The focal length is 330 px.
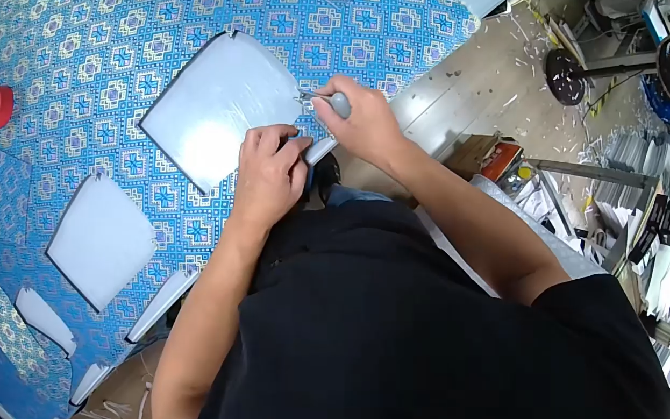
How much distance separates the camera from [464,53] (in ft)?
4.56

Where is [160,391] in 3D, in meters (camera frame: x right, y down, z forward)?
(-0.184, 0.194, 0.277)

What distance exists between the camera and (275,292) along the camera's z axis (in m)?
0.32

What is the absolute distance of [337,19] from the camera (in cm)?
44.7

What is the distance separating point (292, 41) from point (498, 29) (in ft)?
4.86

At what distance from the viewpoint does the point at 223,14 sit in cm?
41.5

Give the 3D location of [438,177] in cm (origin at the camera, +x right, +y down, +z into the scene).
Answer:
(12.7, -4.0, 39.1)

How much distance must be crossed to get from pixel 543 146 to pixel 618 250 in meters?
0.94

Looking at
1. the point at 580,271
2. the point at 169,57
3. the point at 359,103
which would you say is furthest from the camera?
the point at 580,271

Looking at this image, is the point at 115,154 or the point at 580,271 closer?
the point at 115,154

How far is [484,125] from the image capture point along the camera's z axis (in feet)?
4.80

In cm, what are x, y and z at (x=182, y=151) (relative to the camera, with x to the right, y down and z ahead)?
(-22.4, -8.8, 44.8)

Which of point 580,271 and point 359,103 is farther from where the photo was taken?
point 580,271

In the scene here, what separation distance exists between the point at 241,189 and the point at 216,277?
0.12m

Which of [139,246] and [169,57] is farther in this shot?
[139,246]

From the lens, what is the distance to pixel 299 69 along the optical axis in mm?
451

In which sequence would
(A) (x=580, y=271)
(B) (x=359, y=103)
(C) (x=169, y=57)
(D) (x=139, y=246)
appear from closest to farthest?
1. (B) (x=359, y=103)
2. (C) (x=169, y=57)
3. (D) (x=139, y=246)
4. (A) (x=580, y=271)

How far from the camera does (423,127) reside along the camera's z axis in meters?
1.46

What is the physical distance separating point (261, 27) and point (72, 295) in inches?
22.14

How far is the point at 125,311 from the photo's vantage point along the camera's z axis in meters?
0.47

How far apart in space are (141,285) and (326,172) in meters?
0.93

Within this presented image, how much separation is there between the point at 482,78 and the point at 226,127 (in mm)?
1418

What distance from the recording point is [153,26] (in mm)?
397
